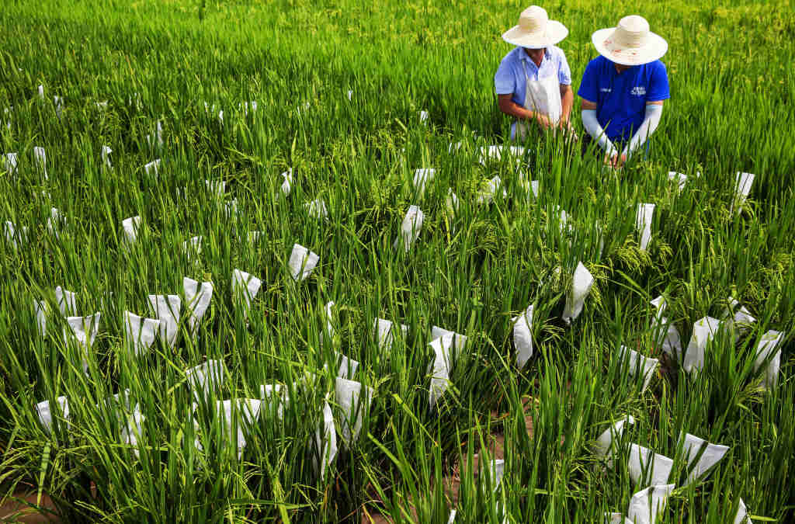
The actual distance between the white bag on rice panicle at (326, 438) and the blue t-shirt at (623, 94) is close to 2.65 m.
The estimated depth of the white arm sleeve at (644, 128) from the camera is 4.59 m.
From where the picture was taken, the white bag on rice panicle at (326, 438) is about 2.87 m away.
